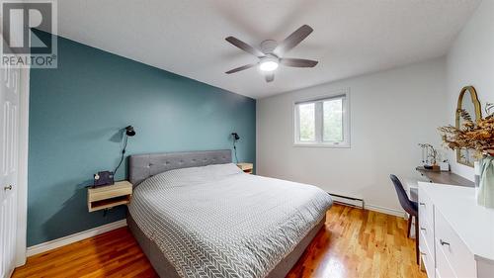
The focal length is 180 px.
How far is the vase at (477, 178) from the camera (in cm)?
119.3
